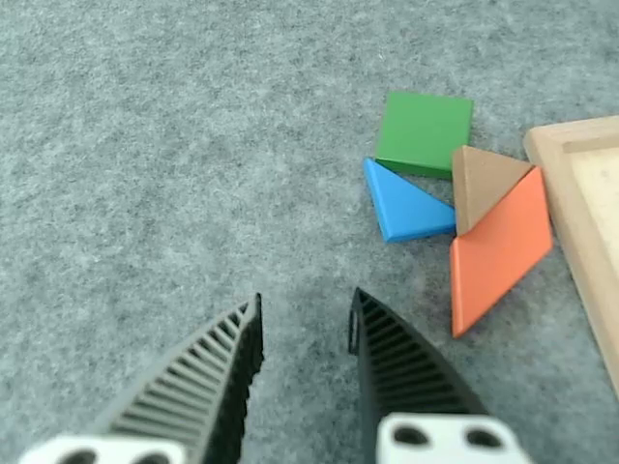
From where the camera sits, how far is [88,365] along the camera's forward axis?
0.150m

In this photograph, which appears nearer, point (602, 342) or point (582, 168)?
point (602, 342)

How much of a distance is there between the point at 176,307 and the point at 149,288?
1.2cm

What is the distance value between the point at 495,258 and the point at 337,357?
0.199 ft

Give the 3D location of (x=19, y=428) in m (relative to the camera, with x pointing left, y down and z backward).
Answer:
(0.093, 0.066, -0.145)

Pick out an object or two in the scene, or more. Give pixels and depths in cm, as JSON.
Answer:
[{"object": "orange parallelogram", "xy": [498, 250], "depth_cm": 14.4}, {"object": "blue triangle", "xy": [406, 205], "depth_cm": 15.4}]

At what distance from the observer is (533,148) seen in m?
0.169

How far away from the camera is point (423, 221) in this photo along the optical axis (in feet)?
0.499

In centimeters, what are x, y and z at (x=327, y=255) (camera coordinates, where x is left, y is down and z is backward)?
(-1.0, 1.0, -15.7)

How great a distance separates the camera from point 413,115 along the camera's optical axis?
0.171 m

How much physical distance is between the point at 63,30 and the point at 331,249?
173 mm

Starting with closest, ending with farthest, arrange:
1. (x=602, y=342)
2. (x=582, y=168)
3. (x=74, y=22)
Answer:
(x=602, y=342) → (x=582, y=168) → (x=74, y=22)

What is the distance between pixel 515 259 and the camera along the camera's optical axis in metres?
0.143

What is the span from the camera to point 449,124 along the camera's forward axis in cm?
16.9

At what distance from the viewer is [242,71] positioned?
0.621ft

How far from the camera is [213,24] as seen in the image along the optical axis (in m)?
0.200

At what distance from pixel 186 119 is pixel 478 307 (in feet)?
0.425

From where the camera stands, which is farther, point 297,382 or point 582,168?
point 582,168
